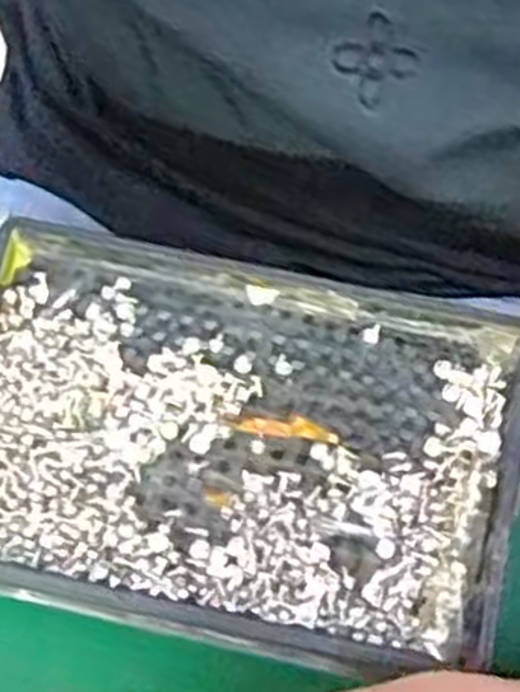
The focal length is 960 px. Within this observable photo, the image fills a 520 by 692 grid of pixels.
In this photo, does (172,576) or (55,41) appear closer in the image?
(172,576)

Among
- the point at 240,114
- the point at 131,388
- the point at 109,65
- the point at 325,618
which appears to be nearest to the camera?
the point at 325,618

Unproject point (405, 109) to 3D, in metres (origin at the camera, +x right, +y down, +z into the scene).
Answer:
(0.044, -0.072, 0.300)

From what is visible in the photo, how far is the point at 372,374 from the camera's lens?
0.797 feet

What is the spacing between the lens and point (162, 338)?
0.246m

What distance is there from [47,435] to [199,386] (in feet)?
0.127

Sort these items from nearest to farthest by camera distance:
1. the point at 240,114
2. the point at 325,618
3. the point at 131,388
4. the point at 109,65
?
the point at 325,618, the point at 131,388, the point at 240,114, the point at 109,65

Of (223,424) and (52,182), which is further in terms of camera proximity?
(52,182)

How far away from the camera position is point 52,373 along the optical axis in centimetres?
23.8

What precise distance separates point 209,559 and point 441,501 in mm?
57

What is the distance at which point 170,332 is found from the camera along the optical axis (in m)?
0.247

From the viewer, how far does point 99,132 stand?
1.280 feet

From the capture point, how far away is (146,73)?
0.360m

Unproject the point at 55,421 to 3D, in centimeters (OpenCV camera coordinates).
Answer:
(-5.0, 1.9, 23.2)

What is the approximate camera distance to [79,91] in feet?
1.311

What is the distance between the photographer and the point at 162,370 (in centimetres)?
24.0

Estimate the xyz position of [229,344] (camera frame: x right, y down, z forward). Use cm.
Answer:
(-0.8, 0.0, 24.4)

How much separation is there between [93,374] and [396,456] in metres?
0.078

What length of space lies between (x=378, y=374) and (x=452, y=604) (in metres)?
0.060

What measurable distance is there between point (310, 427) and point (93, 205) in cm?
19.2

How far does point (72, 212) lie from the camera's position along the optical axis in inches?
16.12

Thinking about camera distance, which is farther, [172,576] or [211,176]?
[211,176]

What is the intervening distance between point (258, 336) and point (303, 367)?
0.56 inches
